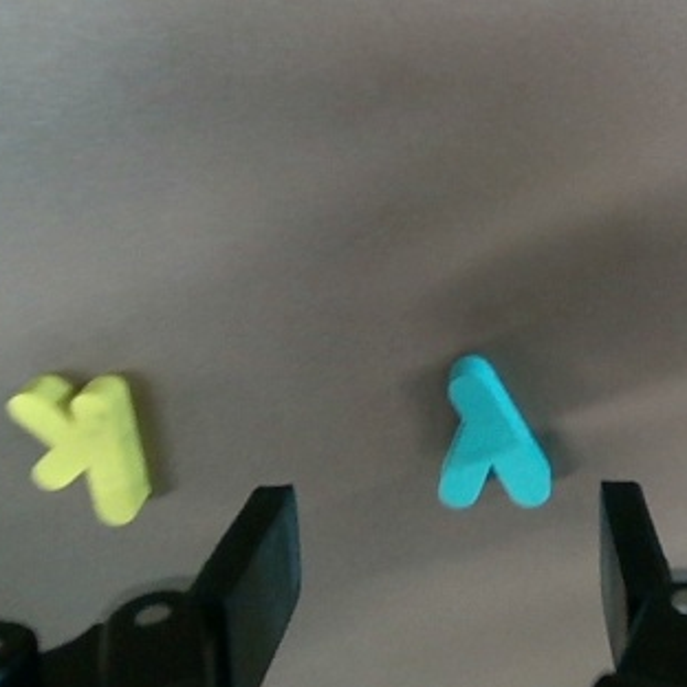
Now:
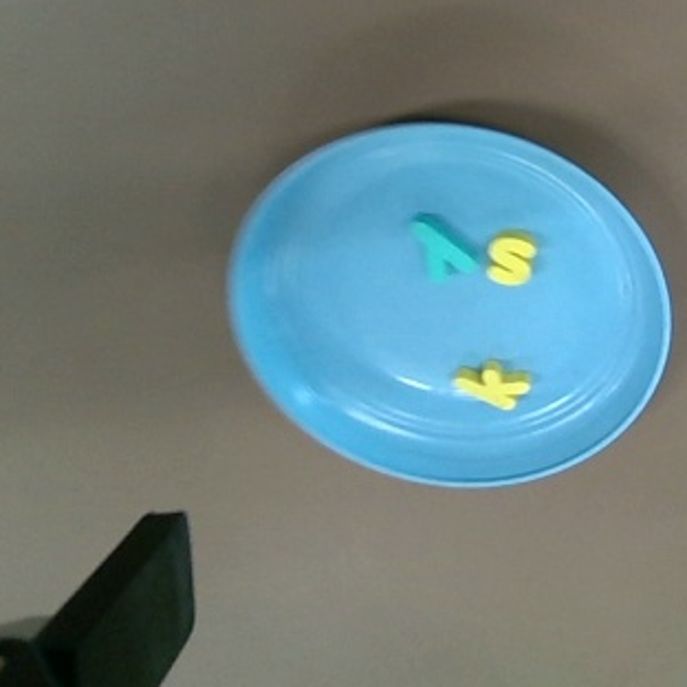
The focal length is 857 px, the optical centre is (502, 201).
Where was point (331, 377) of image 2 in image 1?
out of view
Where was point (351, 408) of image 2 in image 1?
out of view
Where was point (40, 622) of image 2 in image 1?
on the gripper
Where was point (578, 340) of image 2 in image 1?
out of view
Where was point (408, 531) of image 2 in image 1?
out of view
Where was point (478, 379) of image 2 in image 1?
out of view
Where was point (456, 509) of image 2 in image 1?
out of view
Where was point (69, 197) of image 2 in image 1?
out of view
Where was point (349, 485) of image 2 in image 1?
out of view
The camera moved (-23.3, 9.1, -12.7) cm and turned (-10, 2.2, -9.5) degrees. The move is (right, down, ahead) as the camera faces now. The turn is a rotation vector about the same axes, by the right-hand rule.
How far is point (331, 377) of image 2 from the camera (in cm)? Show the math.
Match in image 1: out of view, so can't triangulate
Depth by eye ~ 42.0 cm
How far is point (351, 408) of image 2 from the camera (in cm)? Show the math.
Match in image 1: out of view, so can't triangulate
Depth by eye ~ 42.7 cm
